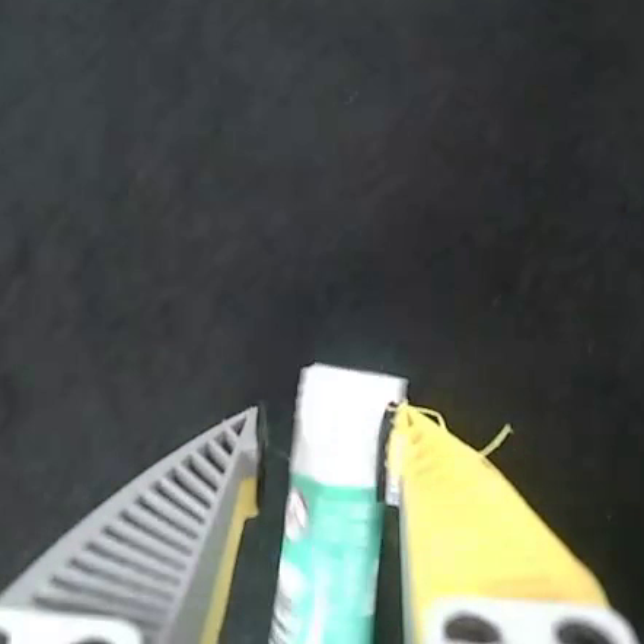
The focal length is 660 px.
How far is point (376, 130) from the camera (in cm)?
15.4
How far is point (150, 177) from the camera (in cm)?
15.4
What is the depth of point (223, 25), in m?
0.152
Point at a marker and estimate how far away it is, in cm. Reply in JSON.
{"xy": [332, 542], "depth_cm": 12.7}
